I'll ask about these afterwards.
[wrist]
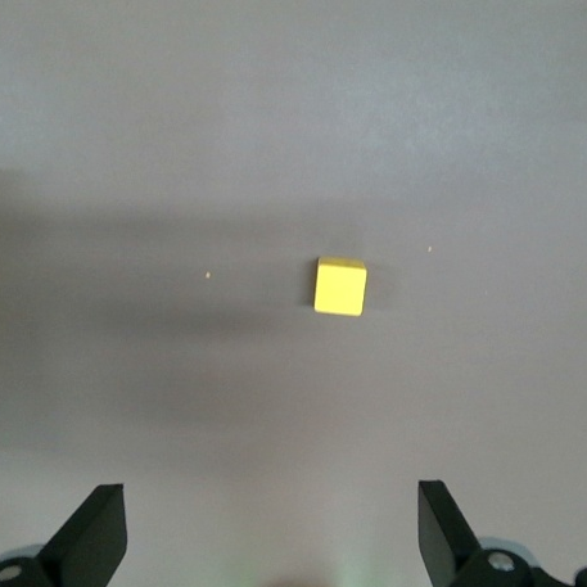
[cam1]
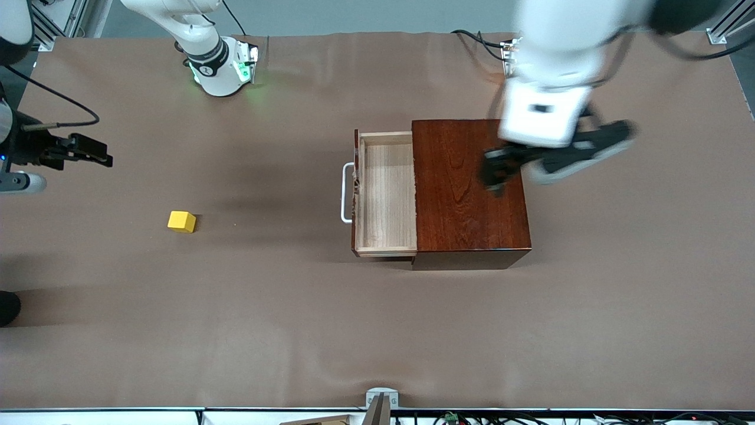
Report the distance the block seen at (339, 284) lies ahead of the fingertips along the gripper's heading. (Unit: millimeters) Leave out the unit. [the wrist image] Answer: 357
